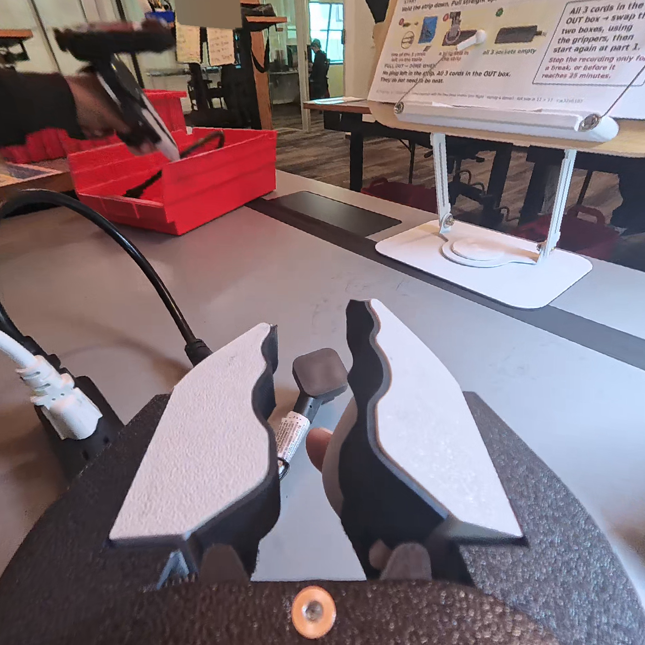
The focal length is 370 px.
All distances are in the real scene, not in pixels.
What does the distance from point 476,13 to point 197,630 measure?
0.494 meters

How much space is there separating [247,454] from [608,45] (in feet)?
1.330

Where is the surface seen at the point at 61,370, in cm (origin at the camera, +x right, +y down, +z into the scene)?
(-17.2, 3.2, 24.4)

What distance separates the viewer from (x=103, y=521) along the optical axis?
0.207 ft

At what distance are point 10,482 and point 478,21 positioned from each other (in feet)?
1.769

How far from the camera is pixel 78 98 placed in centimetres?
47.6

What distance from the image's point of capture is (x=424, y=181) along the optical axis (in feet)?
11.478

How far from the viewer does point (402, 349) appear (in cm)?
10.9

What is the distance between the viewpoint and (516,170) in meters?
3.608

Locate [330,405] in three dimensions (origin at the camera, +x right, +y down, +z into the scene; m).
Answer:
(0.006, 0.064, 0.277)

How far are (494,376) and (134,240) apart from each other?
1.740 feet

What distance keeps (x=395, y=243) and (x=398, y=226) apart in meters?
0.077

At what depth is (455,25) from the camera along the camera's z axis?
1.264 ft

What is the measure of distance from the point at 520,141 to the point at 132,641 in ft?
1.384

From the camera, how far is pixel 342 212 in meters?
0.642

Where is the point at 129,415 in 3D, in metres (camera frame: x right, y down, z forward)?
(-0.146, 0.071, 0.277)

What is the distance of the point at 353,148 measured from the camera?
8.409 ft

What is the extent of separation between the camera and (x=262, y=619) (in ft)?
0.154
